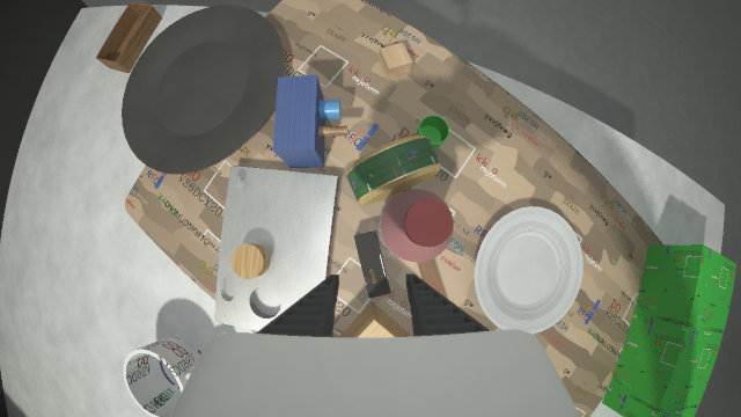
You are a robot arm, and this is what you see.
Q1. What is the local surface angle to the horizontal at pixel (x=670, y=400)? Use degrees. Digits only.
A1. 0

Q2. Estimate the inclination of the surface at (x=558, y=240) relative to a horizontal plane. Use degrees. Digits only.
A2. 24

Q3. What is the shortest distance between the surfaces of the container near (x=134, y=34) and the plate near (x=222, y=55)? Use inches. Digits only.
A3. 1.0

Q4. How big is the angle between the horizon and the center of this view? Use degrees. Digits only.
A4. 85

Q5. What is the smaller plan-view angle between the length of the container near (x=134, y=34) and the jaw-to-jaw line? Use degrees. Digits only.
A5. 68

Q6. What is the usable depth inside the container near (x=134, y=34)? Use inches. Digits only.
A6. 1.2

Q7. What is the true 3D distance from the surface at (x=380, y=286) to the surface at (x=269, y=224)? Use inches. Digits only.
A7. 5.0

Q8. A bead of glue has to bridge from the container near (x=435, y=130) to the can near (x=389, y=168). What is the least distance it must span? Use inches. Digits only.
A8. 0.2

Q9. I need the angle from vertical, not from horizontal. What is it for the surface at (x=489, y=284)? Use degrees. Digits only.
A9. 67

